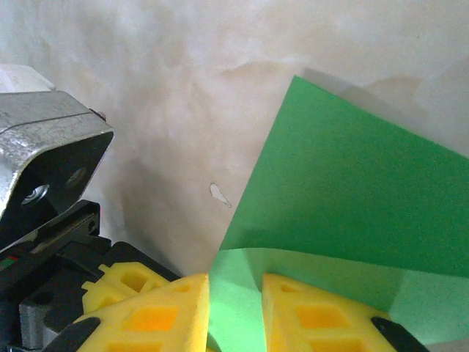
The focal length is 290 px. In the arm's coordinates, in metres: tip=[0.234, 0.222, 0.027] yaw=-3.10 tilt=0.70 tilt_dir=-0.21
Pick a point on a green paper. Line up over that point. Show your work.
Green paper: pixel (347, 186)
Spot straight below the gripper: (246, 280)
Gap right in the picture ~ 0.027 m
Gap up in the picture ~ 0.037 m
Picture right, in the arm's axes = (cos(yaw), sin(yaw)) = (cos(-3.10), sin(-3.10)) = (-0.999, -0.042)
Picture up, in the arm's axes = (-sin(yaw), cos(yaw)) = (0.042, -0.999)
Move = gap right * picture right + gap up * picture up = 0.027 * (-0.999, -0.042) + 0.037 * (0.042, -0.999) = (-0.025, -0.038) m
New position = tip + move = (0.234, 0.222) + (-0.025, -0.038) = (0.209, 0.184) m
Length of the move = sqrt((-0.025)**2 + (-0.038)**2) = 0.045 m
Lined up already (within 0.02 m)? 0.045 >= 0.02, so no
